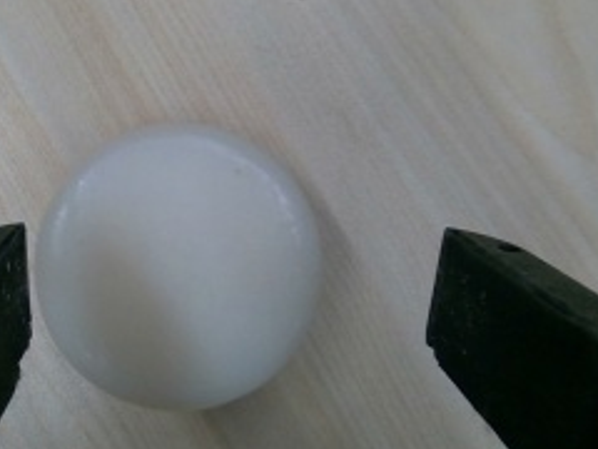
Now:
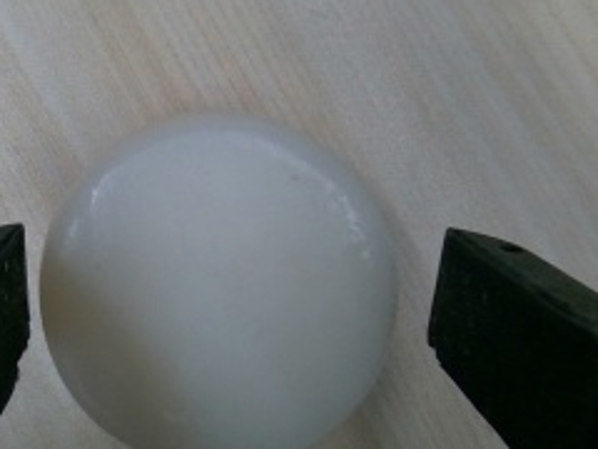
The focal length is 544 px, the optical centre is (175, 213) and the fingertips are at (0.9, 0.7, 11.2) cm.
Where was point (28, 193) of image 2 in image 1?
[23, 196]
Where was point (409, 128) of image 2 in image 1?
[339, 141]
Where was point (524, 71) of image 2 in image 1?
[429, 95]
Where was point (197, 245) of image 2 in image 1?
[163, 225]
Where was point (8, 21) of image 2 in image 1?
[8, 54]
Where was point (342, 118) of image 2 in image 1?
[284, 133]
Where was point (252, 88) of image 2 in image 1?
[210, 108]
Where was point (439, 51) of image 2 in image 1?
[361, 79]
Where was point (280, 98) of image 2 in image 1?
[232, 117]
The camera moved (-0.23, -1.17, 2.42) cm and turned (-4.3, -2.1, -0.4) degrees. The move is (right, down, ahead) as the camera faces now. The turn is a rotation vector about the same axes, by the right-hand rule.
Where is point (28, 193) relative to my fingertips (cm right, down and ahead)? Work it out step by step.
In image 1: (23, 196)
Lens distortion: small
Without the rotation = (23, 196) rotated by (4.3, 2.1, 0.4) degrees = (44, 154)
Shift in y = 154 - 193 = -39 px
Pixels from centre = 154 - 213 = -59 px
Depth = (focal length * move down - pixels from centre * move ahead) / shift = (544 * (-1.17) - (-59) * 2.42) / (-39) = (-636.48 - (-142.78)) / (-39) = -493.7 / (-39) = 12.7 cm
Right of the camera = (x - centre x) * depth / focal length = (28 - 175) * 12.7 / 544 = -3.4 cm
Down from the camera = (y - centre y) * depth / focal length = (193 - 213) * 12.7 / 544 = -0.5 cm
Offset = (right, down, depth) - fingertips = (-3.4, -0.5, 12.7) - (0.9, 0.7, 11.2) = (-4.3, -1.2, 1.5) cm
If I closed now, would that point be between the fingertips? no
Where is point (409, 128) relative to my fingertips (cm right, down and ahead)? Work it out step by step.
In image 1: (339, 141)
Lens distortion: small
Without the rotation = (339, 141) rotated by (4.3, 2.1, 0.4) degrees = (364, 99)
Shift in x = 364 - 409 = -45 px
Pixels from centre = 364 - 175 = 189 px
Depth = (focal length * move right - pixels from centre * move ahead) / shift = (544 * (-0.23) - 189 * 2.42) / (-45) = (-125.12 - 457.38) / (-45) = -582.5 / (-45) = 12.9 cm
Right of the camera = (x - centre x) * depth / focal length = (409 - 175) * 12.9 / 544 = 5.5 cm
Down from the camera = (y - centre y) * depth / focal length = (128 - 213) * 12.9 / 544 = -2.0 cm
Offset = (right, down, depth) - fingertips = (5.5, -2.0, 12.9) - (0.9, 0.7, 11.2) = (4.6, -2.7, 1.7) cm
If I closed now, would that point be between the fingertips? no
